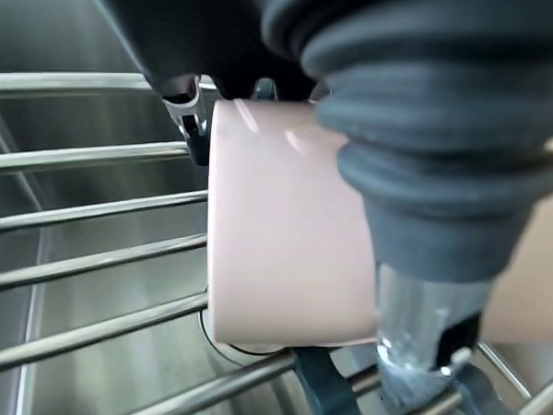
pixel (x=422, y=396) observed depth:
9 cm.
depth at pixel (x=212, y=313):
9 cm.
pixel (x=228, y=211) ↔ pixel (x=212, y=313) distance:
3 cm.
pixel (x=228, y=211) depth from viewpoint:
8 cm.
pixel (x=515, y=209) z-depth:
5 cm.
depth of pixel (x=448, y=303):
6 cm.
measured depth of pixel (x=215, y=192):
8 cm.
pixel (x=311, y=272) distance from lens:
9 cm.
